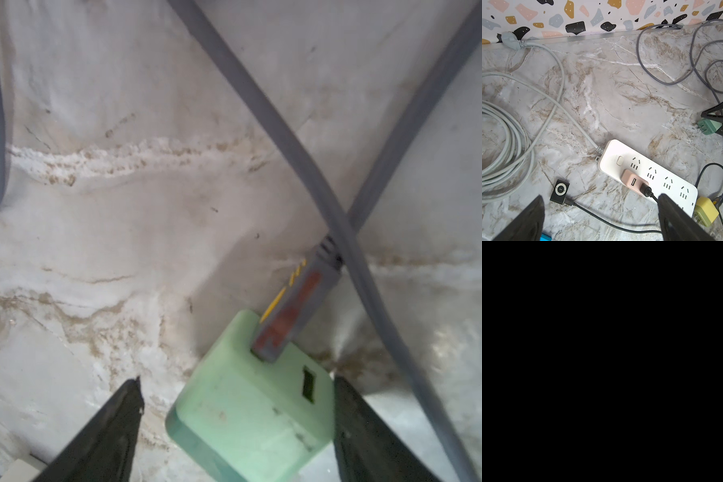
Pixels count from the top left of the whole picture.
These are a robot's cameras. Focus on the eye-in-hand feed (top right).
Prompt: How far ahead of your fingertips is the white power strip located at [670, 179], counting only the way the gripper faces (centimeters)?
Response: Roughly 15.9 centimeters.

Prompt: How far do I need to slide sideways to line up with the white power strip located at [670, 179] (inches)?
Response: Around 6.3 inches to the right.

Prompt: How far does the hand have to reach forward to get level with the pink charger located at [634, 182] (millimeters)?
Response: Something like 114 millimeters.

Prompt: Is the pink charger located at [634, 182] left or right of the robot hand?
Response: Right, no doubt.

